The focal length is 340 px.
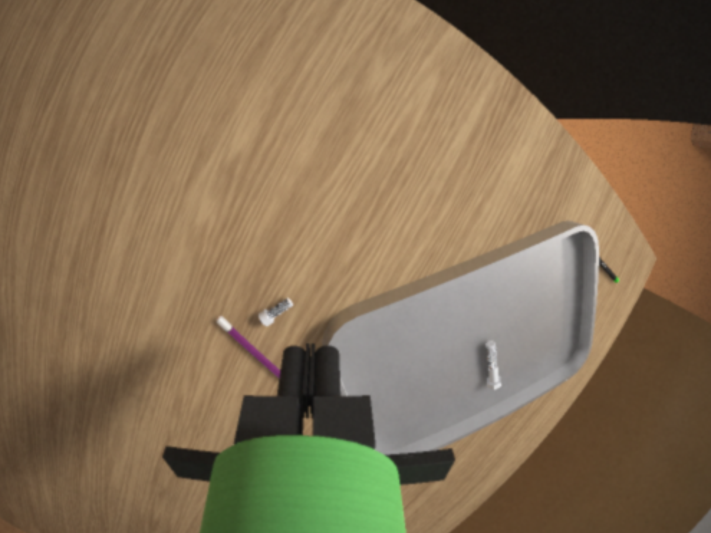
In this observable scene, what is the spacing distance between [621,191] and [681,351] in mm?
994

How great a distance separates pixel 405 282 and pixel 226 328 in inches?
6.06

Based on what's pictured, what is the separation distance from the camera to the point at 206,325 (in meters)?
0.26

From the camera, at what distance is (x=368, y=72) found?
0.23 m

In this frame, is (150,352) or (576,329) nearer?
(150,352)

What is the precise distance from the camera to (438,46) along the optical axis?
0.23 meters

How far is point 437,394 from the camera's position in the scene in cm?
33.7

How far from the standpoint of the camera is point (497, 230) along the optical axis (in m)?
0.30

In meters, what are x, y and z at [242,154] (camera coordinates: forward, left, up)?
(0.228, 0.080, 0.081)

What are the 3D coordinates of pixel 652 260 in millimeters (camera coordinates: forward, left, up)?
(381, -448, 13)

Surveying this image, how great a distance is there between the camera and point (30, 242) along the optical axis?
199 mm

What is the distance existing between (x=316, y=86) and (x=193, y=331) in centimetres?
21.6

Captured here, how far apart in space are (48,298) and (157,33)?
0.24 meters

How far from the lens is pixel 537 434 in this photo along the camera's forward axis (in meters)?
0.43

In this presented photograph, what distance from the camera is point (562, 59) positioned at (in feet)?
1.60

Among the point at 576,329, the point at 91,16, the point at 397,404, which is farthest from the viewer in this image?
the point at 576,329
